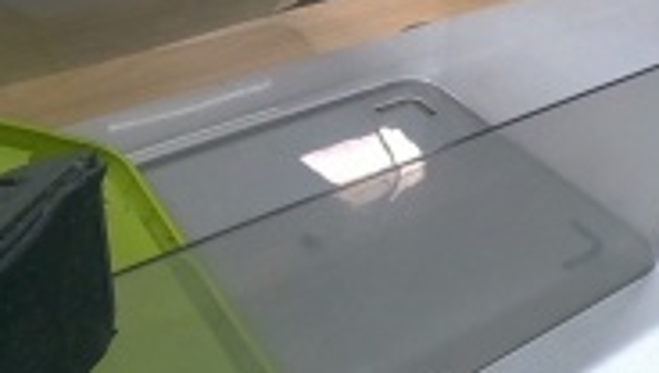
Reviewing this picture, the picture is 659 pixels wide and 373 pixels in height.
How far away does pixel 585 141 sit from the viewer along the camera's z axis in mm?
209

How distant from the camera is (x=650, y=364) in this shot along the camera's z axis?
0.251m

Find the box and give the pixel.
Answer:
(513, 120)

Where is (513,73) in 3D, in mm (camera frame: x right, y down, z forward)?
(81, -50, 334)

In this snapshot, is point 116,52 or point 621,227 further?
point 116,52

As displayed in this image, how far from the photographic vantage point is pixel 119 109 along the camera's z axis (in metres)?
0.334

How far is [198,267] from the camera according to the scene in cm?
15.8

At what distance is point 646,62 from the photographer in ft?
0.877

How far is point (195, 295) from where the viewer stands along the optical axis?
16.3 cm

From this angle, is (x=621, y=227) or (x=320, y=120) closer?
(x=621, y=227)

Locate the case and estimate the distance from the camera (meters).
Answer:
(155, 313), 0.159 meters

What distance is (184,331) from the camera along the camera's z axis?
16.7 cm

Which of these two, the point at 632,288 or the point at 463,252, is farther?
the point at 632,288

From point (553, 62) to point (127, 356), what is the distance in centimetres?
21.4

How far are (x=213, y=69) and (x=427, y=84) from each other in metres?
0.112

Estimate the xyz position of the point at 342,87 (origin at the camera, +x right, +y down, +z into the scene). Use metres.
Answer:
(0.007, -0.050, 0.389)

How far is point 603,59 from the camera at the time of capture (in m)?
0.285

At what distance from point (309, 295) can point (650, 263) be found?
154mm

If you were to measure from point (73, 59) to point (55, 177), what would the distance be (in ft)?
0.769
